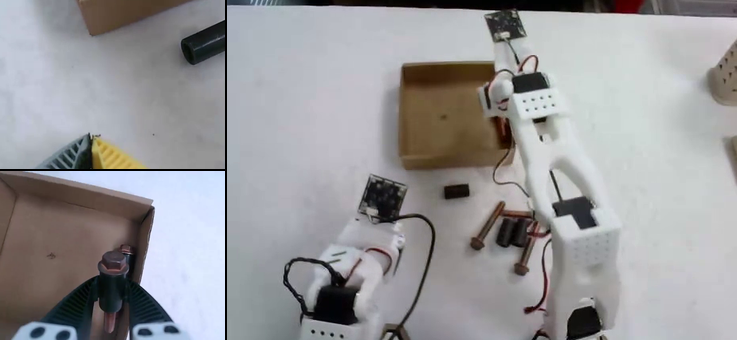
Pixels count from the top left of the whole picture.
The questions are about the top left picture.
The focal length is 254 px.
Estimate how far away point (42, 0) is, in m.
0.207
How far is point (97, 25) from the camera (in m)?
0.175
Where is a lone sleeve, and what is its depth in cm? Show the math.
Location: (212, 39)
Opposite edges: (207, 27), (219, 53)
Apparent span = sqrt((219 - 207)^2 + (53 - 27)^2) = 29 px
Actual span ≈ 1.8 cm
Distance = focal length * actual span / apparent span = 254 * 1.8 / 29 = 15.8 cm
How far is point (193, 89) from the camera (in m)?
0.165
